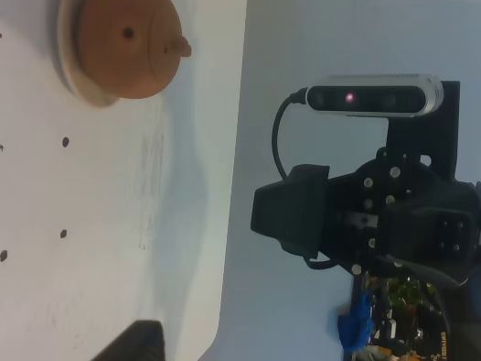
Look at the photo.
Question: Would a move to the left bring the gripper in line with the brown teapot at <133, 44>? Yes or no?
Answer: Yes

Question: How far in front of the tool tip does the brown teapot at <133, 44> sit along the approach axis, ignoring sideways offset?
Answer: 29.5 centimetres

